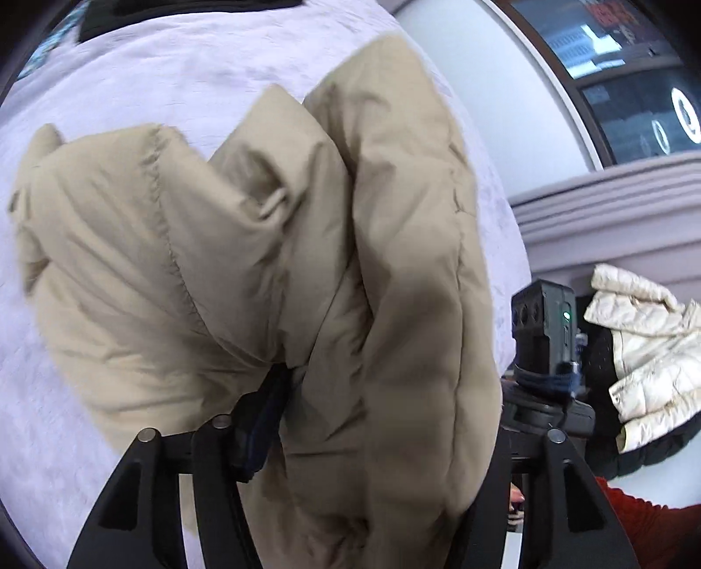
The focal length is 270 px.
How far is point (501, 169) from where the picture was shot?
0.964 m

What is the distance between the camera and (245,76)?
0.882 feet

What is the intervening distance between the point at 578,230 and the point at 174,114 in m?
1.267

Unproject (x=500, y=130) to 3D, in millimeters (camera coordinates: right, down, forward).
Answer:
(644, -731, 878)

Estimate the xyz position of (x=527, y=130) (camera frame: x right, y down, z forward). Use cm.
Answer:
(72.5, -69.6, 78.5)

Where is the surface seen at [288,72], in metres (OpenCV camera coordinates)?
(-0.101, -0.354, 0.306)

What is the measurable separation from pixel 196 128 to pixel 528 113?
3.878ft

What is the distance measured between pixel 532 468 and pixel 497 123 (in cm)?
129.0

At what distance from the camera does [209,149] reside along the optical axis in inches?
9.70

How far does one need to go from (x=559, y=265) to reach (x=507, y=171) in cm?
47.9

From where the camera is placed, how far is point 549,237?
3.046 ft

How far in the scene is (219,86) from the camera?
249mm

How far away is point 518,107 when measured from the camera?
29.98 inches

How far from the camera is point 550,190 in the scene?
2.705 ft

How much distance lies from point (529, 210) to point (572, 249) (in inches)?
10.26

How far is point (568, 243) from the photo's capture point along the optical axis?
88.2 centimetres

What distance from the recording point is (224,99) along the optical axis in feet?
0.837
